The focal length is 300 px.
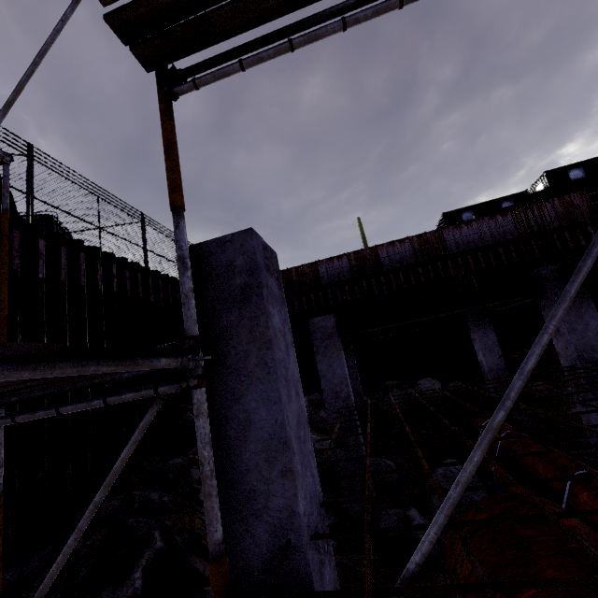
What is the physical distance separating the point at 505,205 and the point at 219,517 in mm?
27738

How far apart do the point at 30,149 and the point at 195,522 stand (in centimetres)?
980

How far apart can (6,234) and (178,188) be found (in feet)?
14.8

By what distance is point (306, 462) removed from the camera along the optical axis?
81.9 inches

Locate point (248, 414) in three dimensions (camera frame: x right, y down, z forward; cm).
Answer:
(-33, 74, 192)

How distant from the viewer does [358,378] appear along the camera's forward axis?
37.2ft

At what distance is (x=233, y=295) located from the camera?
6.85 ft

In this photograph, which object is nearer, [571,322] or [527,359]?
[527,359]

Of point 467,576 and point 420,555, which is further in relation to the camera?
point 467,576

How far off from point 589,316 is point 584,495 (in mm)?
3205

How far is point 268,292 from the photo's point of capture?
7.10 ft

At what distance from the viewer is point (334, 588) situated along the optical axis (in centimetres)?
205

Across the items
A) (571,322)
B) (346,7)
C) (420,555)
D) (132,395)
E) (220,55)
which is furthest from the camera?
(571,322)

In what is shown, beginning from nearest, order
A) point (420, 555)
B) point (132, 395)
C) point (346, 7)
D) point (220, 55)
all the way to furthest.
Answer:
point (420, 555) → point (132, 395) → point (346, 7) → point (220, 55)

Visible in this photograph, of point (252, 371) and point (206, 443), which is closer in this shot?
point (206, 443)

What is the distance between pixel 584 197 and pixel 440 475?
19055 millimetres

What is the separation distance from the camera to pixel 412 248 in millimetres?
18734

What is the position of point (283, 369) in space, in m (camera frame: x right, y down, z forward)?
(-0.11, 0.49, 2.08)

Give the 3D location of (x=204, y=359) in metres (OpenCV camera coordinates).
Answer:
(-0.54, 0.34, 1.69)

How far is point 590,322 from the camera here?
5.79 meters

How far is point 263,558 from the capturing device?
1.75m

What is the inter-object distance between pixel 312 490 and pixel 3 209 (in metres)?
5.94

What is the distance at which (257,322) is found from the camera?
201 cm
